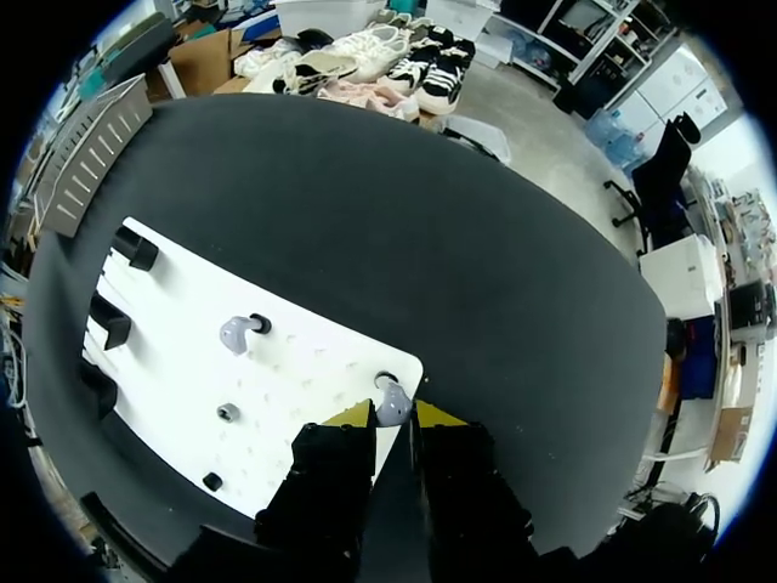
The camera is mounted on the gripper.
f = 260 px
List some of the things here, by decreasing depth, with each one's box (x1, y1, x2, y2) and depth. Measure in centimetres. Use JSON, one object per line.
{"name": "pink sneaker", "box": [318, 80, 420, 123], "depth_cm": 43.0}
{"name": "white pegboard", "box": [84, 219, 422, 517], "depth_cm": 12.5}
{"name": "gray metal nut", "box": [217, 403, 240, 423], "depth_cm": 11.8}
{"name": "small black cap", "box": [203, 472, 223, 492], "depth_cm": 10.7}

